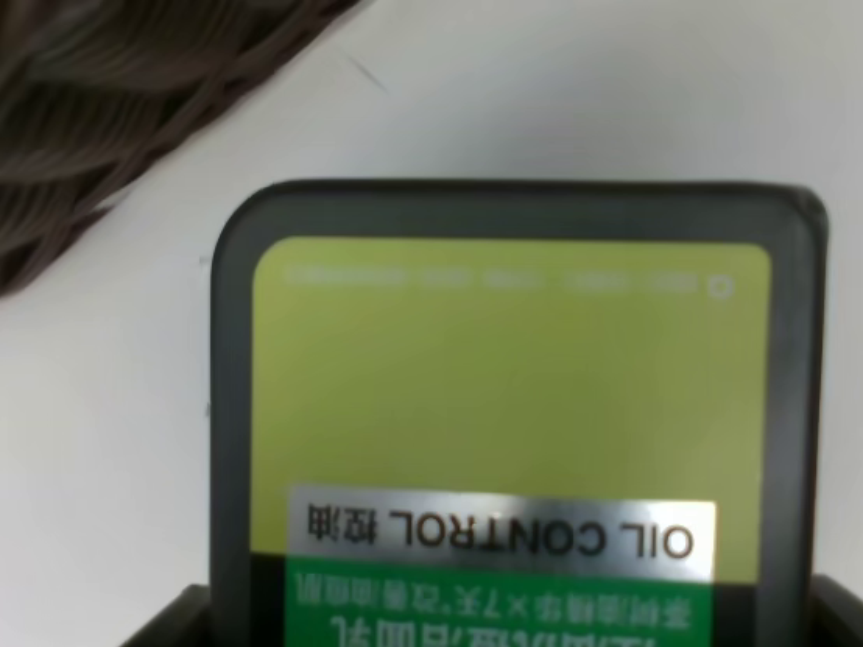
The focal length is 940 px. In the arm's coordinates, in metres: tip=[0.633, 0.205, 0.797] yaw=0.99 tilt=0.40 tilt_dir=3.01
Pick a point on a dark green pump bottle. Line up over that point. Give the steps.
Dark green pump bottle: pixel (505, 452)
Going straight down, the gripper lands at: (507, 608)
Offset right in the picture ≈ 0.005 m
Offset up in the picture ≈ 0.024 m
Picture right, in the arm's axes = (cos(yaw), sin(yaw)) = (cos(0.99), sin(0.99)) = (0.549, 0.836)
Picture up, in the arm's axes = (-sin(yaw), cos(yaw)) = (-0.836, 0.549)
Move = offset right * picture right + offset up * picture up = 0.005 * (0.549, 0.836) + 0.024 * (-0.836, 0.549) = (-0.017, 0.017) m
New position = tip + move = (0.633, 0.205) + (-0.017, 0.017) = (0.616, 0.222) m
Length of the move = sqrt((-0.017)^2 + 0.017^2) = 0.024 m
Already lined up (within 0.02 m)? 0.024 >= 0.02, so no
